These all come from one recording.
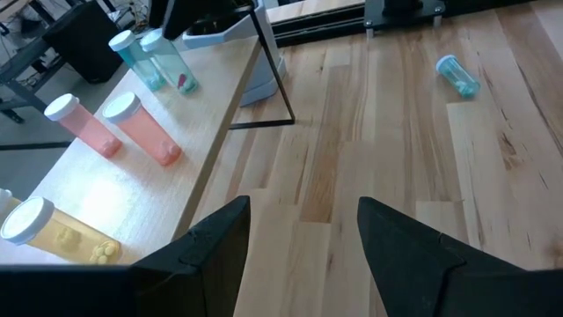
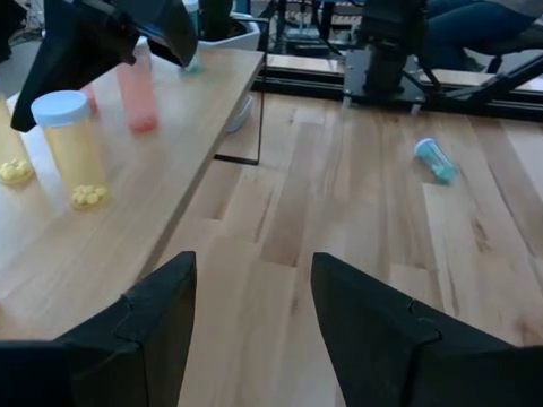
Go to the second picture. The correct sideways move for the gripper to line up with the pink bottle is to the left.
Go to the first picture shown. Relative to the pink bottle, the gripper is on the right.
